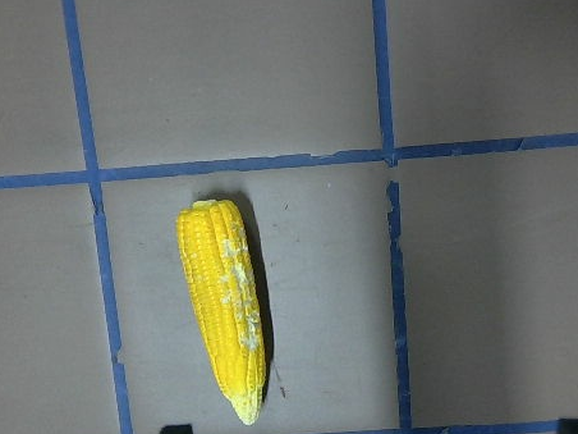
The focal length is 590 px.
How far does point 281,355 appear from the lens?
49.8cm

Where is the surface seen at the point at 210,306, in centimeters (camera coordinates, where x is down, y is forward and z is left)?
(6.7, 44.8, 5.9)

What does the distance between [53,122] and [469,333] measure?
0.378 meters

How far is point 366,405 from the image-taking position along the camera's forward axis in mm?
499

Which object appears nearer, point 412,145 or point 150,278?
point 412,145

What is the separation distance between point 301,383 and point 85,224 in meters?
0.222

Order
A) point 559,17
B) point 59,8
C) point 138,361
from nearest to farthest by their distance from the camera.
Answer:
point 559,17 < point 59,8 < point 138,361

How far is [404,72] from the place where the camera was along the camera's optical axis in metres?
0.453

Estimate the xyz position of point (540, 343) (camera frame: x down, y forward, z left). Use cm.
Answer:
(10.5, 47.6, -20.8)

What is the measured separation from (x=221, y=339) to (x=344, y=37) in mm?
249

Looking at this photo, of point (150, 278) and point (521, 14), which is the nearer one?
point (521, 14)

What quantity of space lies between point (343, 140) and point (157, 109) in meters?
0.148

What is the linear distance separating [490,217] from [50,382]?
39.6 centimetres

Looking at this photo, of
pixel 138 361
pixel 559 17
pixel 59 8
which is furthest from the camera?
pixel 138 361

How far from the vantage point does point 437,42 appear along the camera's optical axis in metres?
0.448

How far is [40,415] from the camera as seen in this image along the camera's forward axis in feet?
1.728

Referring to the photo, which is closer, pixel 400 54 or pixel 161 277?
pixel 400 54

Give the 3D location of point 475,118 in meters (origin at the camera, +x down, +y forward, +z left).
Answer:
(-0.077, 0.454, -0.145)

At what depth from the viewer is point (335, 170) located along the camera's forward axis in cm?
47.0

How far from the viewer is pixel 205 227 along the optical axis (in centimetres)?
43.9

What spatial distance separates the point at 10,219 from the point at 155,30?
0.642 ft

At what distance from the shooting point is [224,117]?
18.57 inches

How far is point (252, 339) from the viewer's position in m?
0.460
